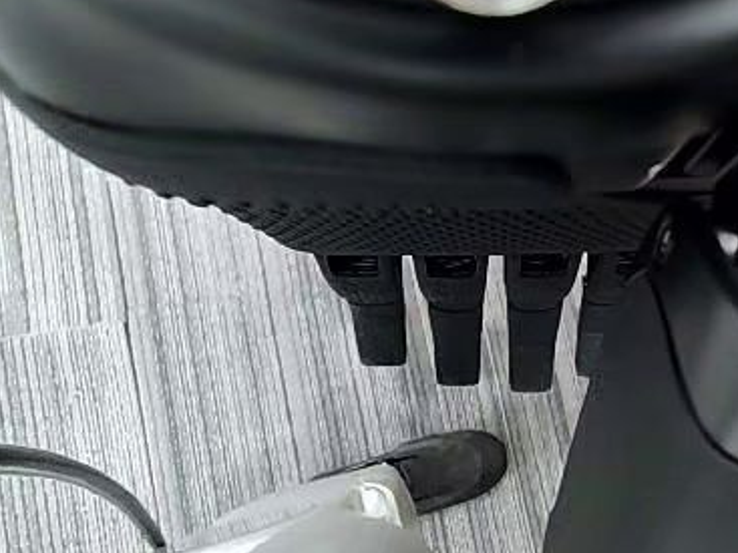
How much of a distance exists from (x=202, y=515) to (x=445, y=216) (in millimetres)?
526

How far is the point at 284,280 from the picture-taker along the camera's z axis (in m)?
0.596

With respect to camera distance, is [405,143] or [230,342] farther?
[230,342]

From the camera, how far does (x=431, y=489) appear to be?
1.661 feet

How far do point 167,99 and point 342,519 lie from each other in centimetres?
12.0

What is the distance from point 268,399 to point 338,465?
8.6 cm

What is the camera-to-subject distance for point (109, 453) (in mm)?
560

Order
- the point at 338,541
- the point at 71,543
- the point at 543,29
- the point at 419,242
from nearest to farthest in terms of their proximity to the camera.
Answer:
the point at 543,29
the point at 419,242
the point at 338,541
the point at 71,543

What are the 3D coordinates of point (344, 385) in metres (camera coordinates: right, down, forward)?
(-0.021, 0.100, 0.566)

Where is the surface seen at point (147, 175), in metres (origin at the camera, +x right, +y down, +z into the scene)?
(-0.021, -0.010, 0.069)

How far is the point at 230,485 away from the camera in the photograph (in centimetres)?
54.5

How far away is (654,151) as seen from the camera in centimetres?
5.3

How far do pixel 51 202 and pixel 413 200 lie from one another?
62.6 centimetres

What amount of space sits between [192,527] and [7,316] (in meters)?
0.239

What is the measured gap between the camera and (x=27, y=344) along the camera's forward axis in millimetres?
590

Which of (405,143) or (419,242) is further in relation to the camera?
(419,242)

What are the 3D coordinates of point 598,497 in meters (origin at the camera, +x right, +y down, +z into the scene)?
(0.024, 0.023, 0.059)

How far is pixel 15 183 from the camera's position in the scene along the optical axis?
63.2 cm

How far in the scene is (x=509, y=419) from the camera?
551 mm

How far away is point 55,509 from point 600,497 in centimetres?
59.0

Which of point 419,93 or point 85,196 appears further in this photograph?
point 85,196

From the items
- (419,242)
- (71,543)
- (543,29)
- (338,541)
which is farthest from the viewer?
(71,543)

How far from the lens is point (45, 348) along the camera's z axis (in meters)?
0.588
